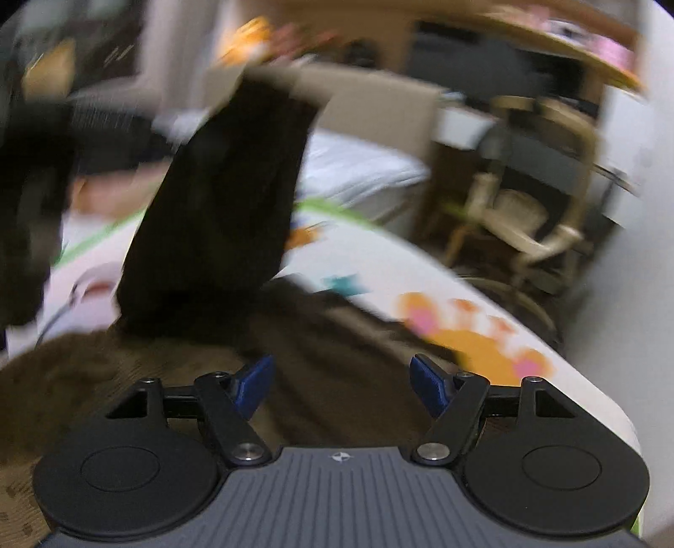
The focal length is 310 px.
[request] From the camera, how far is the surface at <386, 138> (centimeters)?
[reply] roughly 120.5 cm
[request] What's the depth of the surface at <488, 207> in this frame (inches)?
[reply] roughly 42.7 in
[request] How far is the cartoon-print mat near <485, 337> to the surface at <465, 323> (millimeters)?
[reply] roughly 27 mm
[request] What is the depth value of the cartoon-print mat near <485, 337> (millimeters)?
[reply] roughly 300 mm
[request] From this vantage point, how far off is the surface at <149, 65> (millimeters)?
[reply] roughly 1766 mm
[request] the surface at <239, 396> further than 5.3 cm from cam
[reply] yes
